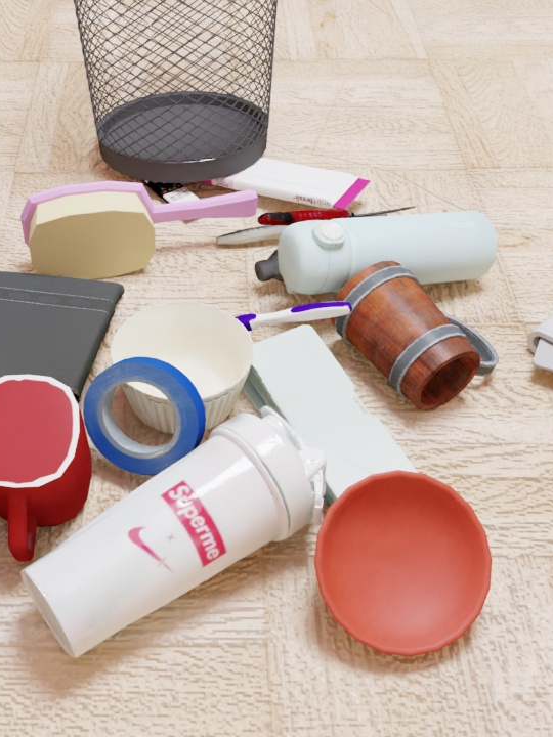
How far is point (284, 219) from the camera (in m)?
0.91
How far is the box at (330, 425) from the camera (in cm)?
74.3
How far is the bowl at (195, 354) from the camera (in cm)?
77.6
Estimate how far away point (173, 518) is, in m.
0.61
